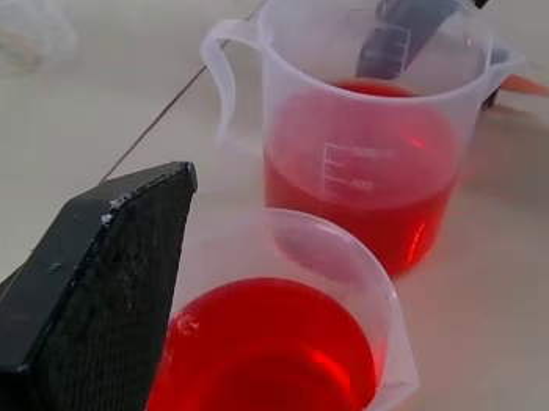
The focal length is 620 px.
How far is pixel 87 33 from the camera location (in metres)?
0.40

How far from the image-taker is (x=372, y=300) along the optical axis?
0.19 meters

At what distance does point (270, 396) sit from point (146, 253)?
15.3cm

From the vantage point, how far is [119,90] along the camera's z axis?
36.3 centimetres

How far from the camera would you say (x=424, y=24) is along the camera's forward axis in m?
0.26

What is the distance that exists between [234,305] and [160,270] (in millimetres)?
126

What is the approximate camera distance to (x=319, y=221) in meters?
0.19

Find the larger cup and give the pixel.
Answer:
(366,138)

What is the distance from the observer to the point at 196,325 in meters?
0.21

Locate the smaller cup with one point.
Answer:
(269, 372)

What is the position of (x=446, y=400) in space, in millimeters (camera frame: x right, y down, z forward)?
(66, 75, 241)

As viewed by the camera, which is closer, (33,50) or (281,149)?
(281,149)

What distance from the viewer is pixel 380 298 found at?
180 millimetres

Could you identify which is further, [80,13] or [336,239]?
[80,13]

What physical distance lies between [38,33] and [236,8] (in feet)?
0.41

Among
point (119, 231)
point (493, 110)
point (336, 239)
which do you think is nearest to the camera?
point (119, 231)

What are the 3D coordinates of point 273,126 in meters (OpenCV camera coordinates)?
(0.000, -0.031, 0.245)

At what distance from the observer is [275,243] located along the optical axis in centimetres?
20.1

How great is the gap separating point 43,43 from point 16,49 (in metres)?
0.01
